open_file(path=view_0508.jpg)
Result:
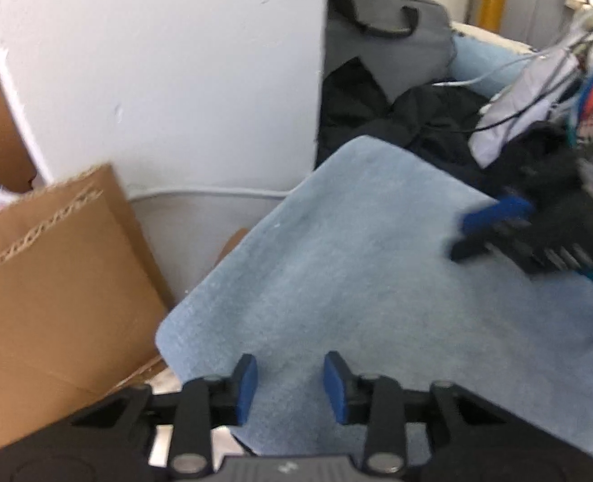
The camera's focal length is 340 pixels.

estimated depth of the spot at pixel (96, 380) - 20.6 centimetres
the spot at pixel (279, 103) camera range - 25.4 centimetres
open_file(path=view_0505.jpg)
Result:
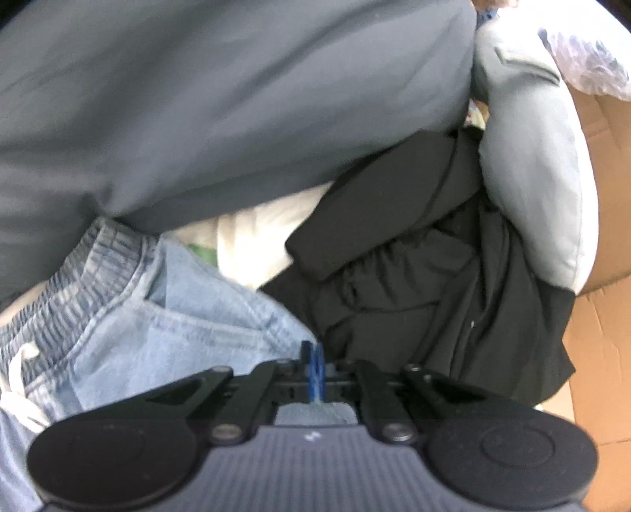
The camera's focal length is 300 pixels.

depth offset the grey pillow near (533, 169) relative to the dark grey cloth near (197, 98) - 2.8 centimetres
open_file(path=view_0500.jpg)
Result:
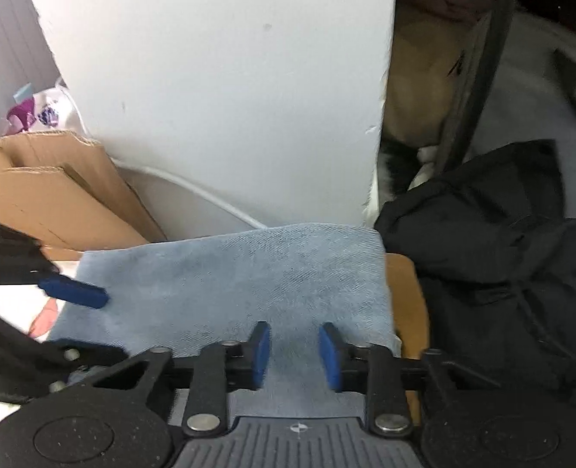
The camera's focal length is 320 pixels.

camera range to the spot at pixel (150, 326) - 16.6 centimetres
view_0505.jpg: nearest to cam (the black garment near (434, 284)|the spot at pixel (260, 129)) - the spot at pixel (260, 129)
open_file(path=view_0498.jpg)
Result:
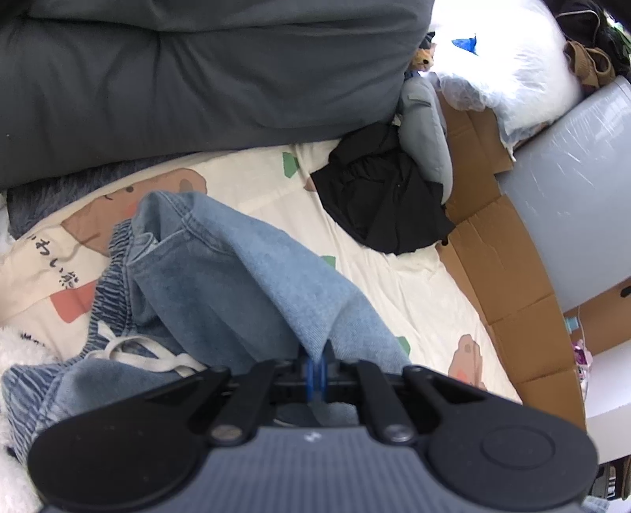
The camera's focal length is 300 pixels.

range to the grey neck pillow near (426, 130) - 49.0 centimetres
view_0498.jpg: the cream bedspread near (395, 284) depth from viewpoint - 52.0 centimetres
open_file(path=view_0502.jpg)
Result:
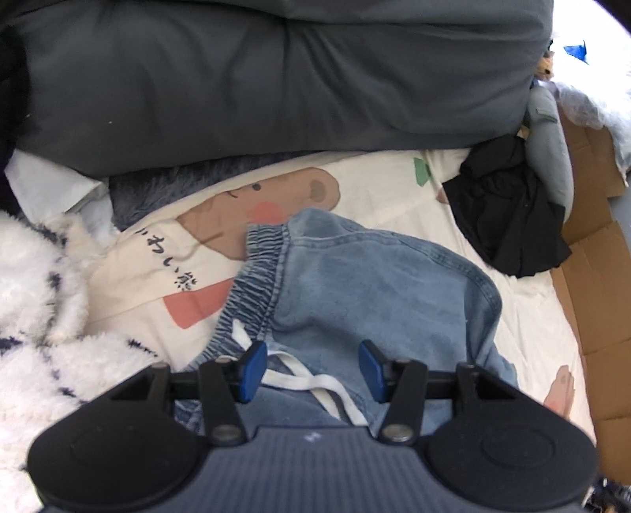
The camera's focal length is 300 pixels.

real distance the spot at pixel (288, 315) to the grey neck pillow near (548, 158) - 53.6 centimetres
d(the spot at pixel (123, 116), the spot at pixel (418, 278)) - 36.0 centimetres
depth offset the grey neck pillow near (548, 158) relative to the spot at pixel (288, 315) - 12.9 centimetres
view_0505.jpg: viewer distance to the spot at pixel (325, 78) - 12.0 centimetres
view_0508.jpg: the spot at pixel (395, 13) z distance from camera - 49.1 centimetres
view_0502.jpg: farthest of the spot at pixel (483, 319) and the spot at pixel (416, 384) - the spot at pixel (483, 319)
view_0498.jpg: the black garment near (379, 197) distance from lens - 51.4 centimetres
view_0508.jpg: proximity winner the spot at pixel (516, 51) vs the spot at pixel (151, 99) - the spot at pixel (151, 99)
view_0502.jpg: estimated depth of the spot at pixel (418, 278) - 32.6 centimetres
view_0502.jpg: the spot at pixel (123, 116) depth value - 19.8 centimetres
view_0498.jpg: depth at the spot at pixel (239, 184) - 41.9 centimetres
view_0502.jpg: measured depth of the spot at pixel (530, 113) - 35.7 centimetres
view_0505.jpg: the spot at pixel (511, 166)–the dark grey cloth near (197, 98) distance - 18.8 centimetres
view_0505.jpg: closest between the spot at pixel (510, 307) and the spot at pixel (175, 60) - the spot at pixel (175, 60)
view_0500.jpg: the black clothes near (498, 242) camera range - 24.1 centimetres
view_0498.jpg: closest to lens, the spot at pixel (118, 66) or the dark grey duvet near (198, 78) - the spot at pixel (118, 66)
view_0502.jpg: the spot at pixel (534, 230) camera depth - 40.9 centimetres
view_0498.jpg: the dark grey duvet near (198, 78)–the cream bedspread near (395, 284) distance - 46.0 centimetres
